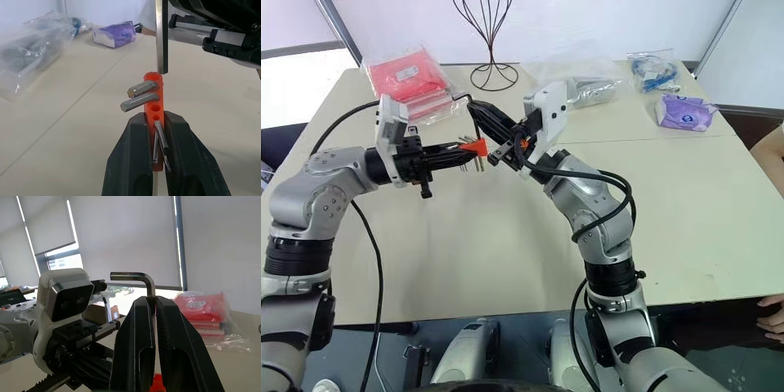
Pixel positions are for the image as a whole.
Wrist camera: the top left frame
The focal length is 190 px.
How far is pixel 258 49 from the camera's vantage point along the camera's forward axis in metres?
0.115

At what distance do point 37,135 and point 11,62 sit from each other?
0.207 meters

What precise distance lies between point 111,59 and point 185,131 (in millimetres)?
482

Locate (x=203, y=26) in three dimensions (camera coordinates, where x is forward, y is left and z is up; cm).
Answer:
(13.1, -5.1, 5.0)

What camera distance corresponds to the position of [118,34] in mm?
613

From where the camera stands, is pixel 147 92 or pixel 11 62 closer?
pixel 147 92

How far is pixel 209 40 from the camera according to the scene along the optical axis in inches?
5.12

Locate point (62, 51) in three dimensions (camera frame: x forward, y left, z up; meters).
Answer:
(0.549, 0.196, 0.132)

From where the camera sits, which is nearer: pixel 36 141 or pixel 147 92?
pixel 147 92

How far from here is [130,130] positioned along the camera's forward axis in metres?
0.075

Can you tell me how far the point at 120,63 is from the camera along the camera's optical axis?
0.522 meters

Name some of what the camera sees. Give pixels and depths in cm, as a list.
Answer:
- hex key holder (154,100): 8.7 cm

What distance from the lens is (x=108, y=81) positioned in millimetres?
442

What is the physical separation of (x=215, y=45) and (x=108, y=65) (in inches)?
15.88

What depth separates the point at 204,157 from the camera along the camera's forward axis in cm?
6.4

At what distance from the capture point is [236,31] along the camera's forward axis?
11.4 cm

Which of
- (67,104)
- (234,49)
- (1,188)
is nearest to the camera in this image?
(234,49)

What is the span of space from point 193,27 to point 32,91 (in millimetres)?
359
